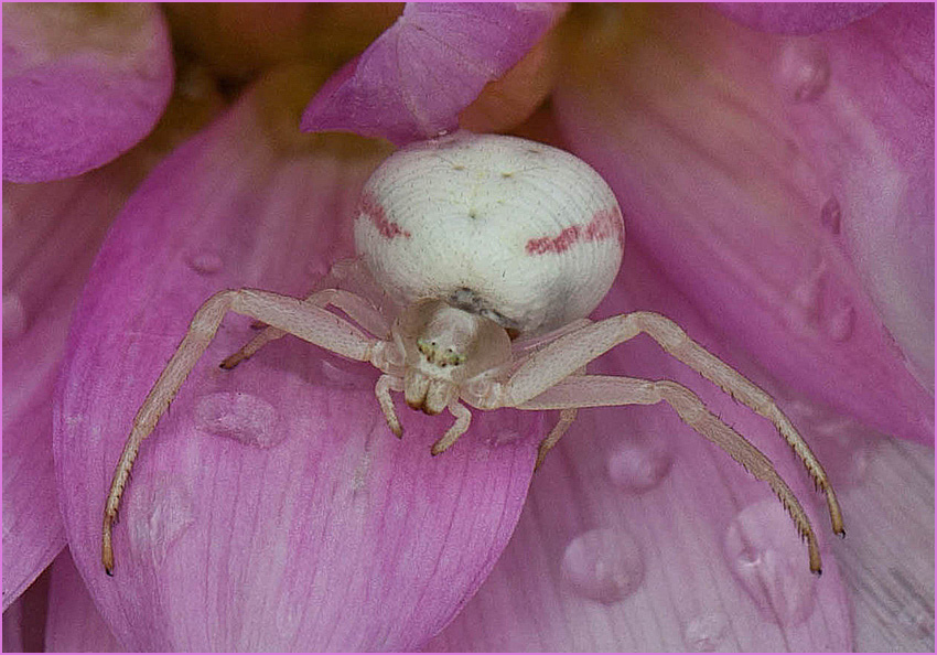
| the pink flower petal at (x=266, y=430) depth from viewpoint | 2 inches |
